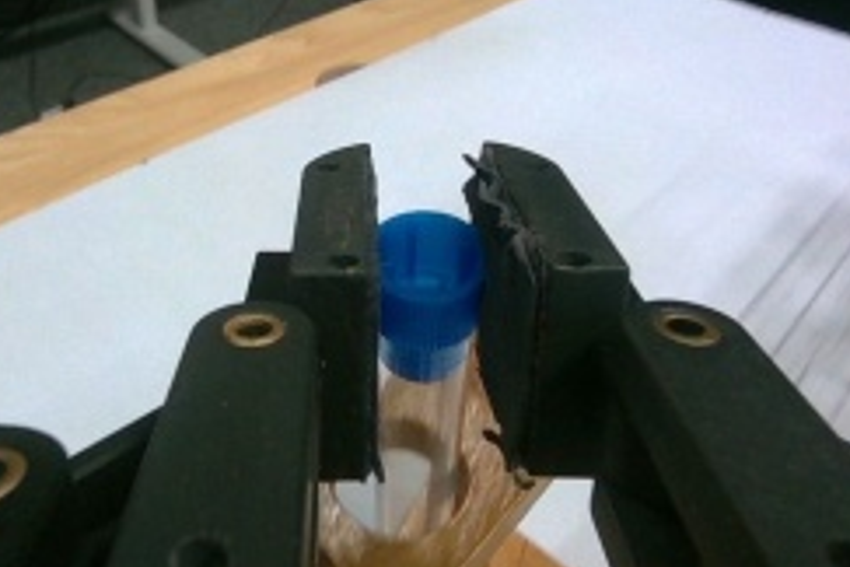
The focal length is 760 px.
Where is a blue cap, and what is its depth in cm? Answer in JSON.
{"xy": [428, 239], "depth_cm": 9.2}
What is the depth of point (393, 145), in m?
0.363
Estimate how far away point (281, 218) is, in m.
0.316
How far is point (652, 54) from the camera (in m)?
0.448
